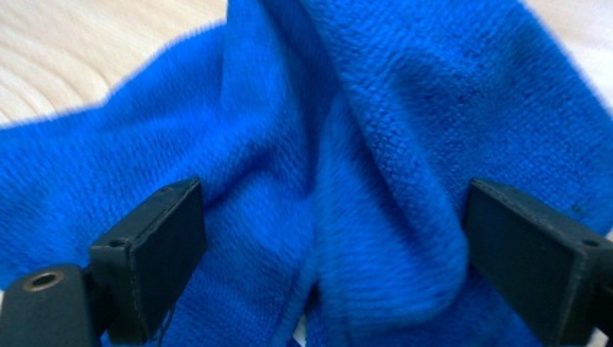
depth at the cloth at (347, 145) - 0.096 m
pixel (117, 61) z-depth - 0.167 m
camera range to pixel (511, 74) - 0.090 m
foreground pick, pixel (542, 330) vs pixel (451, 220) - pixel (542, 330)
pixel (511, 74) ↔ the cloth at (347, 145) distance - 0.051 m
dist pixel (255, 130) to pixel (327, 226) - 0.039 m
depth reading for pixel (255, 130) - 0.103 m
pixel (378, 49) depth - 0.081 m
